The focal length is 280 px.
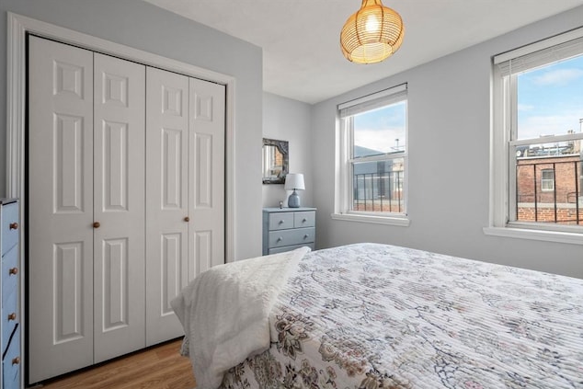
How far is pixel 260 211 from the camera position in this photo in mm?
2738

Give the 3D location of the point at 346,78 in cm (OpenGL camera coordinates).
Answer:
(65, 138, -338)

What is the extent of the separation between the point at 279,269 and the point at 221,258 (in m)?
1.20

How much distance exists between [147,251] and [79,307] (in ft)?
1.66

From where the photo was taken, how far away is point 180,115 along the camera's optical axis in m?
2.23

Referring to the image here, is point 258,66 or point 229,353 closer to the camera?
point 229,353

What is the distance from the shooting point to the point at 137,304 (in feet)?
6.65

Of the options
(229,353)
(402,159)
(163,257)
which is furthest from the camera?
(402,159)

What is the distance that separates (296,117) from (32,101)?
3059 mm

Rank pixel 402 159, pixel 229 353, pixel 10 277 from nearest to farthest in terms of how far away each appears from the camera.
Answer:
pixel 229 353 → pixel 10 277 → pixel 402 159

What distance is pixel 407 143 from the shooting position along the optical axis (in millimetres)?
3191

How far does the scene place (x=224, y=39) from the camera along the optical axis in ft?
8.04

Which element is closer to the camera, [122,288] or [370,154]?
[122,288]

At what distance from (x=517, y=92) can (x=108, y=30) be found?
3270 millimetres

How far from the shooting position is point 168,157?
2171mm

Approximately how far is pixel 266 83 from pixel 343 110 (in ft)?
3.81

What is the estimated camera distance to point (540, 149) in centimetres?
237

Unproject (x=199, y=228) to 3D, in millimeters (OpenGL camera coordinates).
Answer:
(-763, -281, -2331)

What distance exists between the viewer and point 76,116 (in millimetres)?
1802

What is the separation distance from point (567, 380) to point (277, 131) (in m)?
3.68

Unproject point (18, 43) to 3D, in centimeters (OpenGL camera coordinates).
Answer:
(-156, 86, -161)

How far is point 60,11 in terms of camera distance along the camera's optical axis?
68.9 inches

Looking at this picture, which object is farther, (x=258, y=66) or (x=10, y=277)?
(x=258, y=66)
